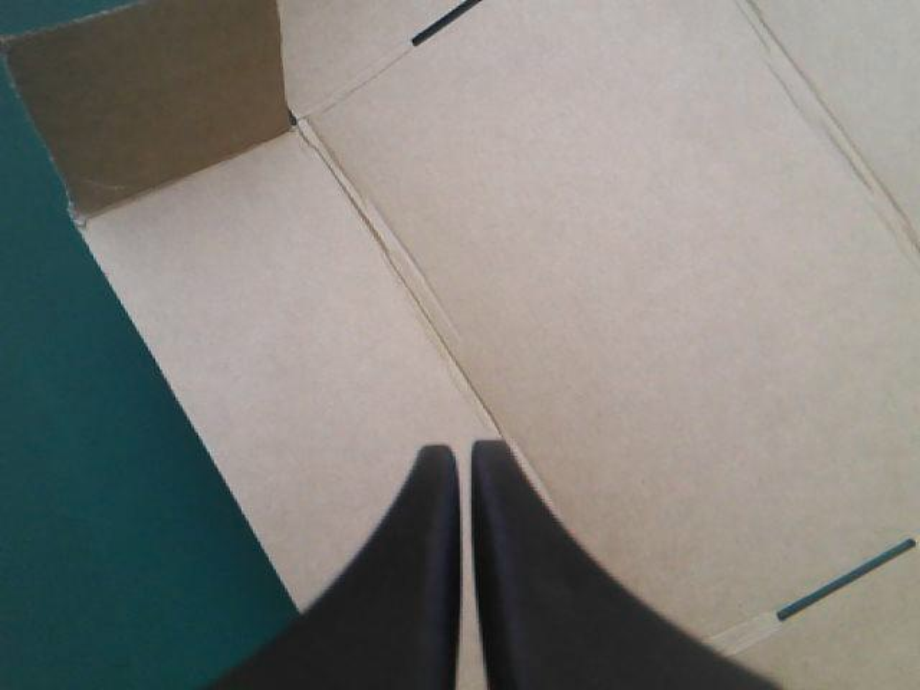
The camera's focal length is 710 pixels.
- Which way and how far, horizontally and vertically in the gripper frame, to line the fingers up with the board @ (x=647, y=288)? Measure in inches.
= 3.1 to the right, then 0.9 down
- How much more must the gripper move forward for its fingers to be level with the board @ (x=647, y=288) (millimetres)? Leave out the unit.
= 174
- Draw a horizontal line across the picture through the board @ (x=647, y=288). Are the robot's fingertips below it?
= yes
